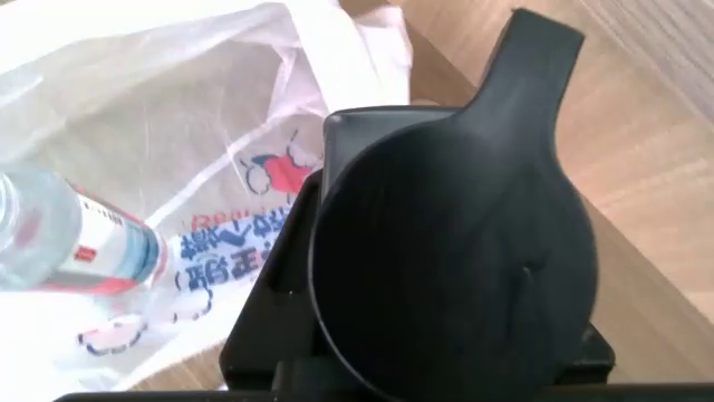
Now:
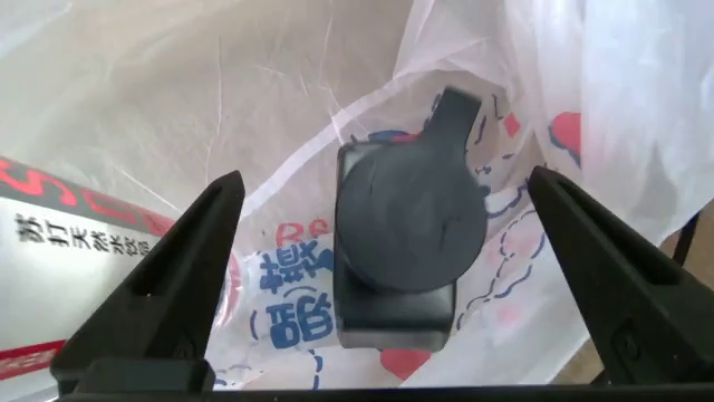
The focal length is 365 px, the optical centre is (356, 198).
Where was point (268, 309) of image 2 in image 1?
[186, 270]
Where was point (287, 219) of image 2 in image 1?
[198, 213]
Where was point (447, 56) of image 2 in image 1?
[302, 105]
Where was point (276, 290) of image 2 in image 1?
[191, 258]
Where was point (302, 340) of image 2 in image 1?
[208, 286]
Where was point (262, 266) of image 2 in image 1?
[182, 243]
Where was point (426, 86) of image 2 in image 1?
[289, 125]
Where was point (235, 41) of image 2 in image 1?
[157, 97]
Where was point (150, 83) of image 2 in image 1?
[95, 125]
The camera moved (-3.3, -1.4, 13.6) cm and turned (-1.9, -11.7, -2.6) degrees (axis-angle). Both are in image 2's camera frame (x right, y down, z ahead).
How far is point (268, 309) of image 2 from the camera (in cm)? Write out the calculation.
In image 1: (186, 270)
Lens distortion: small
Without the rotation = (186, 270) rotated by (1.9, 11.7, 2.6) degrees = (268, 247)
Shift in y = 247 - 309 = -62 px
Pixels from centre = 247 - 198 = 49 px
Depth = (focal length · move down - pixels from centre · move ahead) / shift = (365 · (-1.4) - 49 · 13.6) / (-62) = (-511 - 666.4) / (-62) = -1177.4 / (-62) = 19.0 cm
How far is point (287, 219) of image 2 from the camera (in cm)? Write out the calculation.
In image 1: (198, 213)
Lens distortion: small
Without the rotation = (198, 213) rotated by (1.9, 11.7, 2.6) degrees = (280, 195)
Shift in y = 195 - 219 = -24 px
Pixels from centre = 195 - 198 = -3 px
Depth = (focal length · move down - pixels from centre · move ahead) / shift = (365 · (-1.4) - (-3) · 13.6) / (-24) = (-511 - (-40.8)) / (-24) = -470.2 / (-24) = 19.6 cm
